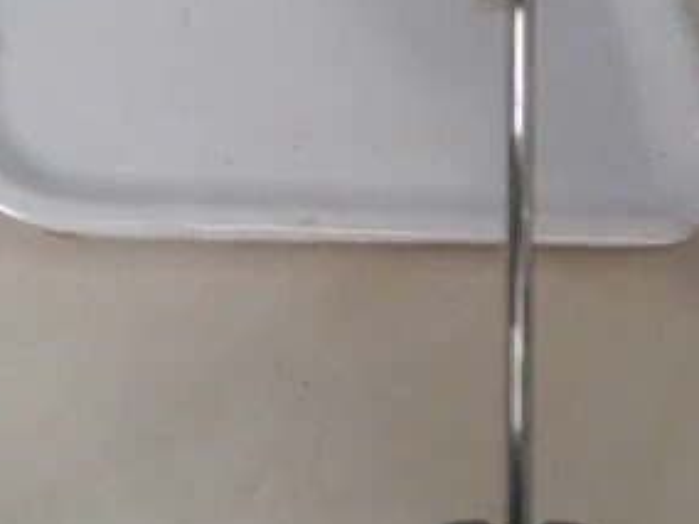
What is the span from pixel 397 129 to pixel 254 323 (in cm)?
6.3

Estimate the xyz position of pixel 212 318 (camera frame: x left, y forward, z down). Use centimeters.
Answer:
(2.7, 25.0, 1.1)

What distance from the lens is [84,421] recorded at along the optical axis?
0.23 metres

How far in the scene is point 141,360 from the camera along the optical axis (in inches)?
9.49

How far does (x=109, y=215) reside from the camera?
24.3 centimetres

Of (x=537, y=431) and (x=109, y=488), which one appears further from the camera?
(x=537, y=431)

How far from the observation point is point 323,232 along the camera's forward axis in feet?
0.85

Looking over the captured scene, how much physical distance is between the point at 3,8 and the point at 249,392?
9.4 centimetres

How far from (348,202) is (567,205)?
58 millimetres

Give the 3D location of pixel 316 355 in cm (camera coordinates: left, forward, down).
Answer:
(0.7, 25.4, 1.9)

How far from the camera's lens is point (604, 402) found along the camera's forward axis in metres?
0.28

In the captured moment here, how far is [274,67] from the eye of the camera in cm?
28.1

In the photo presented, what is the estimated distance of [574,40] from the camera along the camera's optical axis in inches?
12.57

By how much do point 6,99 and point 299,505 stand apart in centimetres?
9.9

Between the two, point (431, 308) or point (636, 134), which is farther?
point (636, 134)

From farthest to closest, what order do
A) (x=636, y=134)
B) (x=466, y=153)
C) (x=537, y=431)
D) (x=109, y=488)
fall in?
1. (x=636, y=134)
2. (x=466, y=153)
3. (x=537, y=431)
4. (x=109, y=488)

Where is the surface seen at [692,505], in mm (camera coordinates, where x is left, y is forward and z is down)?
(-79, 271, 56)

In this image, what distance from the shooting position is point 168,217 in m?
0.25

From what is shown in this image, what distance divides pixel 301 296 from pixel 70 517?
0.213 feet

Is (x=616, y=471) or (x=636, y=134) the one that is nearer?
(x=616, y=471)

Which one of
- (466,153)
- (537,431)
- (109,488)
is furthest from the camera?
(466,153)

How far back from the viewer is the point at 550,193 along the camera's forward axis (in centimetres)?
29.4

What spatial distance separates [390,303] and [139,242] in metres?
0.05
